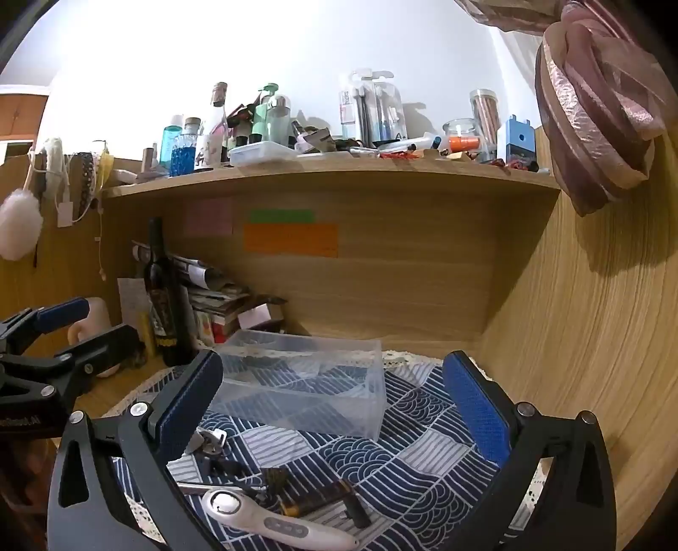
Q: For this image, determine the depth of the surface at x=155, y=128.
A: approx. 53.5 cm
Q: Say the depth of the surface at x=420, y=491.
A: approx. 20.4 cm
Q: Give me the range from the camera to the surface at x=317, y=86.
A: approx. 44.2 cm
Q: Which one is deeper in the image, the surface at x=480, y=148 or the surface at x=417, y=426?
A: the surface at x=417, y=426
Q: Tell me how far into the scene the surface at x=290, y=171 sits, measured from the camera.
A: approx. 27.2 cm
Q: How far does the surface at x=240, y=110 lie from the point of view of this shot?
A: approx. 40.1 cm
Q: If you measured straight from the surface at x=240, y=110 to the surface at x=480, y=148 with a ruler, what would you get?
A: approx. 42.0 cm
